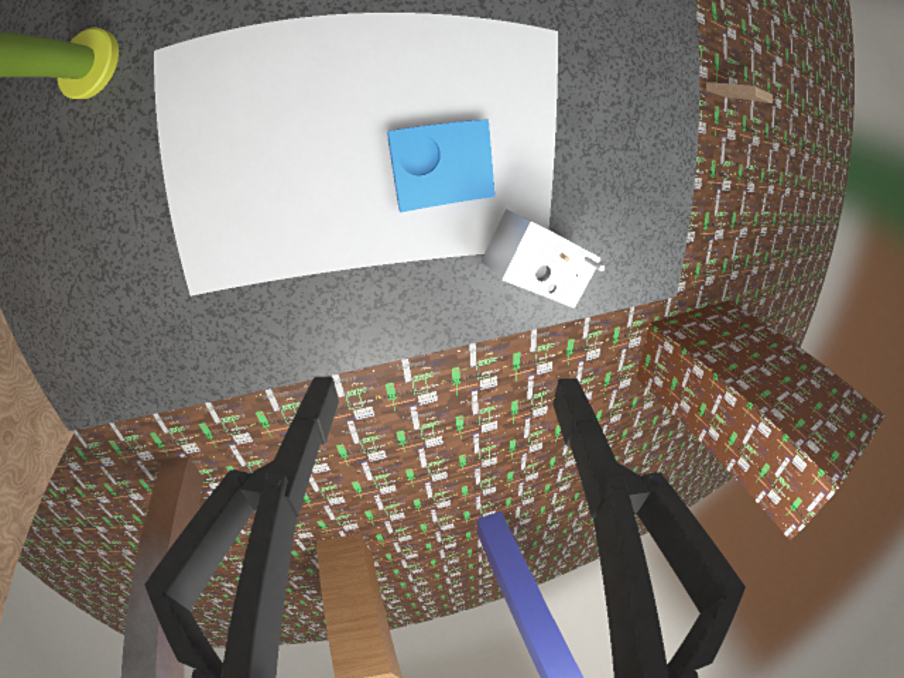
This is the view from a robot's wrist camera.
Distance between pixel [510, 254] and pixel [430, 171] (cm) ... 14 centimetres
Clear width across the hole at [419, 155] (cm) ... 5 centimetres
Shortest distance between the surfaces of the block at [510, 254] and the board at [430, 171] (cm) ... 3 centimetres
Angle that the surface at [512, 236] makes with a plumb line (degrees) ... 0°
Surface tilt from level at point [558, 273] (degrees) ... 1°
